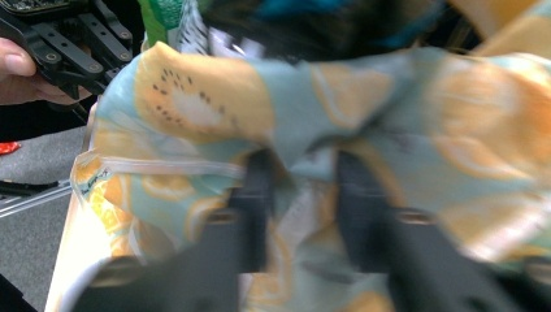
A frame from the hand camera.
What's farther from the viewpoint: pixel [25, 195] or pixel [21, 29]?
pixel [25, 195]
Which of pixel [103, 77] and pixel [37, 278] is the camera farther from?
pixel [37, 278]
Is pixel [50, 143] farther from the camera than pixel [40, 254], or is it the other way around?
pixel [50, 143]
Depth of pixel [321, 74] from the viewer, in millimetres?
83
